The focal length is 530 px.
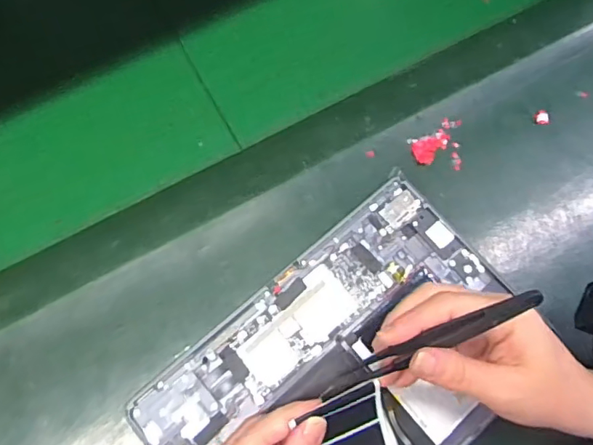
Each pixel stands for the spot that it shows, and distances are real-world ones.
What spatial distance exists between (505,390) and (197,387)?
19.4 centimetres

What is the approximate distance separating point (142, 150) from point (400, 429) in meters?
0.289

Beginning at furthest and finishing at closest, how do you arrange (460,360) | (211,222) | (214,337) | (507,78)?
(507,78)
(211,222)
(214,337)
(460,360)

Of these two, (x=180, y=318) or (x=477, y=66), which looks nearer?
(x=180, y=318)

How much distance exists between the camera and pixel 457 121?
0.439 meters

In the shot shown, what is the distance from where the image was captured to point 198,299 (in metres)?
0.390

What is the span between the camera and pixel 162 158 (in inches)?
17.10

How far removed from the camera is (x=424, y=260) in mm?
385

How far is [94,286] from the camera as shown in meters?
0.389

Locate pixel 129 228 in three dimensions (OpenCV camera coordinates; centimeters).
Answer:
(-12.9, 0.5, 41.2)

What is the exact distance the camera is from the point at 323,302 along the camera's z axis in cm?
37.4

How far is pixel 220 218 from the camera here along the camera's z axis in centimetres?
40.9

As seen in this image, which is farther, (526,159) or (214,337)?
(526,159)

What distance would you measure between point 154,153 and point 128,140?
25mm

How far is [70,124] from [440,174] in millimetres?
306

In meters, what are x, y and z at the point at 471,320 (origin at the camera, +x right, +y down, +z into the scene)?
(0.090, 0.050, 0.273)

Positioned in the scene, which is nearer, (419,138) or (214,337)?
(214,337)

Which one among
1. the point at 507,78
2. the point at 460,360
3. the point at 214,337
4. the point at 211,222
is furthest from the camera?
the point at 507,78

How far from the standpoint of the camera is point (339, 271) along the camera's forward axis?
0.381 meters

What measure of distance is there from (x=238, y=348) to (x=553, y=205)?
0.890 feet

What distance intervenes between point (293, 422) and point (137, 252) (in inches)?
7.13

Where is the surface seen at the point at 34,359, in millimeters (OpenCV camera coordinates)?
(-184, 96, 375)

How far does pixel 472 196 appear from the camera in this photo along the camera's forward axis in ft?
1.392
